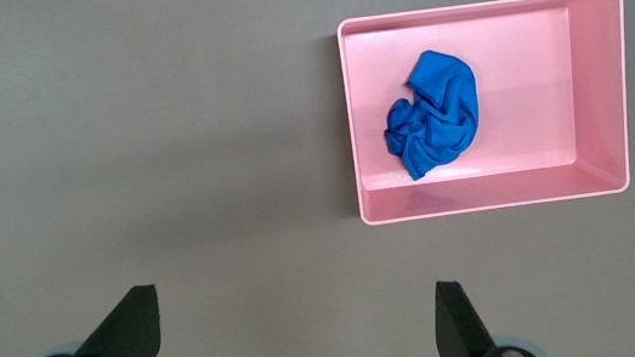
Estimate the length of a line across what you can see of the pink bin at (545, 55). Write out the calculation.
Physical size ≈ 33.4 cm
Edge pixels: (350, 123), (624, 88)
Apparent size = √((624 - 350)² + (123 - 88)²) = 276 px
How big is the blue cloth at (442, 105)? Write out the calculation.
Physical size ≈ 15.8 cm
Edge pixels: (407, 168), (466, 63)
Apparent size = √((466 - 407)² + (168 - 63)²) = 120 px
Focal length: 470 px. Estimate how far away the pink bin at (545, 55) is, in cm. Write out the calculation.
Depth = focal length · physical size / apparent size = 470 · 33.4 / 276 = 56.9 cm
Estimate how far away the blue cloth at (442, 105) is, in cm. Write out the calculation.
Depth = focal length · physical size / apparent size = 470 · 15.8 / 120 = 61.9 cm
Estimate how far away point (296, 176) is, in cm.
64.7
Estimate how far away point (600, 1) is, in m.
0.552
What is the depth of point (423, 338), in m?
0.686
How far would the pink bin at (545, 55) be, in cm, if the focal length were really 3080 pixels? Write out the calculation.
Depth = focal length · physical size / apparent size = 3080 · 33.4 / 276 = 372.7 cm
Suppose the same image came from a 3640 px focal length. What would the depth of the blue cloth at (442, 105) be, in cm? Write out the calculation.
Depth = focal length · physical size / apparent size = 3640 · 15.8 / 120 = 479.3 cm
